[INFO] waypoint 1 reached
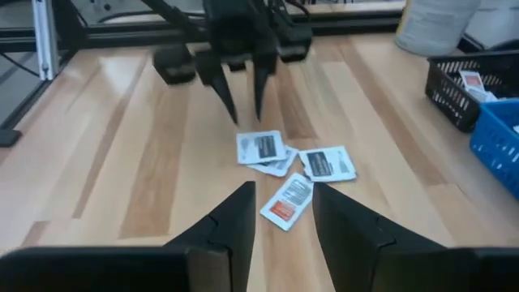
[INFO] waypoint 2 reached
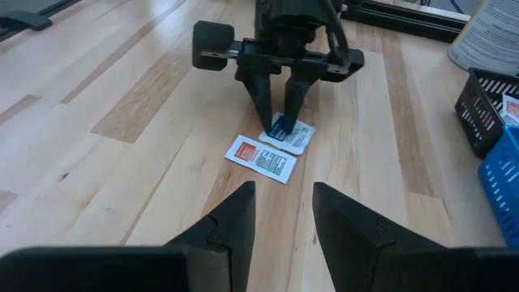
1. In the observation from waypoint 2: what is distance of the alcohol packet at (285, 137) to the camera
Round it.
About 28 cm.
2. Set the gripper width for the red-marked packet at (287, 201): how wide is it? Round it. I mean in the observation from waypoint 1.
About 3 cm.
